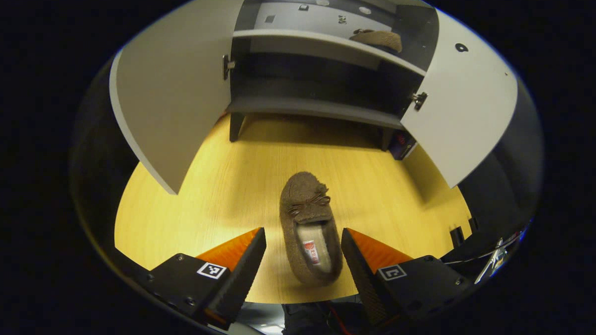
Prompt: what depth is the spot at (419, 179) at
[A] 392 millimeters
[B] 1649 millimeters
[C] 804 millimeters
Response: [A] 392 millimeters

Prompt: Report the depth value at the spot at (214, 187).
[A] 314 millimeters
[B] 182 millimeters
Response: [A] 314 millimeters

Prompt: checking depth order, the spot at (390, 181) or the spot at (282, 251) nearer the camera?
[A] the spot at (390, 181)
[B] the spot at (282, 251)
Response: [B] the spot at (282, 251)

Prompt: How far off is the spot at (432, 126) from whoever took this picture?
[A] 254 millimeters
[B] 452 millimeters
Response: [A] 254 millimeters

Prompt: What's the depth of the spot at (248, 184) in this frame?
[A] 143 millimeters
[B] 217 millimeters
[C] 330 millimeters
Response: [C] 330 millimeters

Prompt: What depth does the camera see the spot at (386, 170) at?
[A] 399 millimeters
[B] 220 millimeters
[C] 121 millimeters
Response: [A] 399 millimeters

